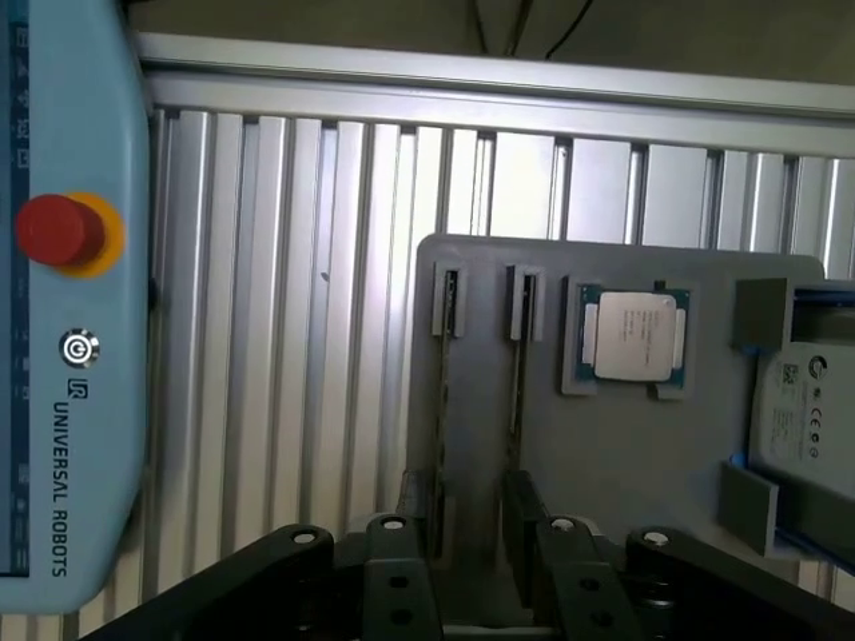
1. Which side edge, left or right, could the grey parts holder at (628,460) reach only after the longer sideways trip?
Left.
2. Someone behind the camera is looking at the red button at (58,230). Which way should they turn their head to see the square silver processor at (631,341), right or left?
Right.
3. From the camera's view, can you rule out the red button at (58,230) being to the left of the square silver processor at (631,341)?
No.
